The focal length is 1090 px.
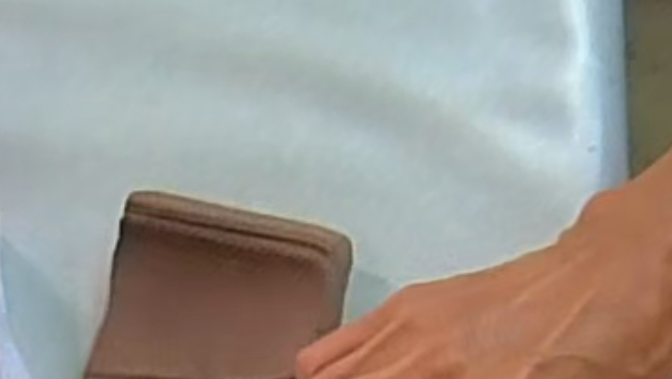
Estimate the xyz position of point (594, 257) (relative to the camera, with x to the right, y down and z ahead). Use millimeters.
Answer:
(76, 20, 320)

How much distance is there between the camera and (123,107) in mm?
482

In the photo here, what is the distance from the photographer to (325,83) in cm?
47.9

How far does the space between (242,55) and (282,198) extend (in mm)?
77

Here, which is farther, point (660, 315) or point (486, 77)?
point (486, 77)

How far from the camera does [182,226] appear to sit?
1.412 feet

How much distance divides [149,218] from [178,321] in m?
0.045

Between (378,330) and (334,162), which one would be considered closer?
(378,330)

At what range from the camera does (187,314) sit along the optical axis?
0.415 metres

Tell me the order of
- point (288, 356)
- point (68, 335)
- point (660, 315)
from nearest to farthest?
point (660, 315) → point (288, 356) → point (68, 335)

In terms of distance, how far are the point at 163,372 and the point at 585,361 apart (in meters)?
0.175

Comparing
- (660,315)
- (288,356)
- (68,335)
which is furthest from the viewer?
(68,335)

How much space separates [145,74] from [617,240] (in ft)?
0.808

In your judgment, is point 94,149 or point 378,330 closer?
point 378,330

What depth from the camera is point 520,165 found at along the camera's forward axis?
17.66 inches

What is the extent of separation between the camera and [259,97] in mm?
476

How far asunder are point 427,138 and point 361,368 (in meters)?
0.167

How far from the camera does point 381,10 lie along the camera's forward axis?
0.496 m

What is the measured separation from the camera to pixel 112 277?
1.396ft

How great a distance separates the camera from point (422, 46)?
48.1cm

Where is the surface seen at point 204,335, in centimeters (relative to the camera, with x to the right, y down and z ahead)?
(-4.9, 5.5, 41.0)

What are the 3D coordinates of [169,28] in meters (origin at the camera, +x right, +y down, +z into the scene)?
(-0.076, -0.073, 0.501)

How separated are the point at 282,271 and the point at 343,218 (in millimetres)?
42
